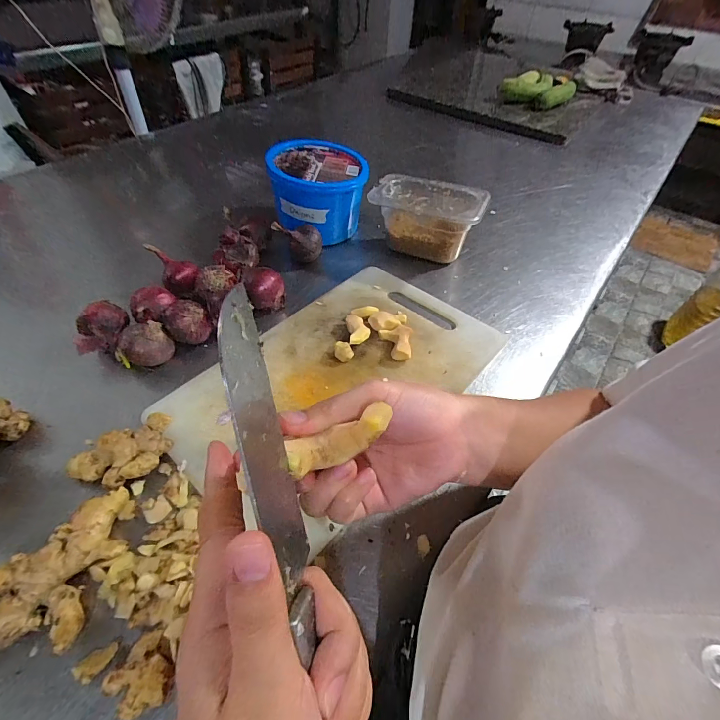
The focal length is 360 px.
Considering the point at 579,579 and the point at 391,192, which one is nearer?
the point at 579,579

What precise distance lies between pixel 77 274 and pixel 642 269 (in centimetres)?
307.4

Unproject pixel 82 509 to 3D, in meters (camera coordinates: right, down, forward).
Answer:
(-0.246, 0.133, 0.319)

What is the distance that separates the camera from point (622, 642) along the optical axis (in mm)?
124

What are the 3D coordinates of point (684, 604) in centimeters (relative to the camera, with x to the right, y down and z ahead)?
(10.5, 7.9, 11.8)

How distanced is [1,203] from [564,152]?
5.891ft

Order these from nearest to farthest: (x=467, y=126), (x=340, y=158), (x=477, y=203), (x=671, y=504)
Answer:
1. (x=671, y=504)
2. (x=477, y=203)
3. (x=340, y=158)
4. (x=467, y=126)

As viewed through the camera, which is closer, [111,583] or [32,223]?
[111,583]

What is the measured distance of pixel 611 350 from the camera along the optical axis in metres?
1.787

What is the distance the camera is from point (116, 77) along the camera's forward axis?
3.308 ft

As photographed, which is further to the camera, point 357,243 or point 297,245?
point 357,243

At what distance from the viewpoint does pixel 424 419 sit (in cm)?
20.7

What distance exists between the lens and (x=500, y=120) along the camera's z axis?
1122 mm

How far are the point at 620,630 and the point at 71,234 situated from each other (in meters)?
1.829

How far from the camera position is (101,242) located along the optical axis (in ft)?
4.742

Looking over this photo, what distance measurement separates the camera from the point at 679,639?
11.3 centimetres

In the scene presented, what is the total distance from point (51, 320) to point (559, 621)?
2.009 m

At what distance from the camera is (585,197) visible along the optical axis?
80.1cm

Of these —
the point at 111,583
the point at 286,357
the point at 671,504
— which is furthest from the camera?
the point at 286,357

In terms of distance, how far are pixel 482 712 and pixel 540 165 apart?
105.9cm

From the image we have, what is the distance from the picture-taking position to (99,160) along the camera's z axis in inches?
46.14

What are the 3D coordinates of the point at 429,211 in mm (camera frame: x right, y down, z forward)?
(106, -223, 554)

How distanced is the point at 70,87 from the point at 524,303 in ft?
6.414
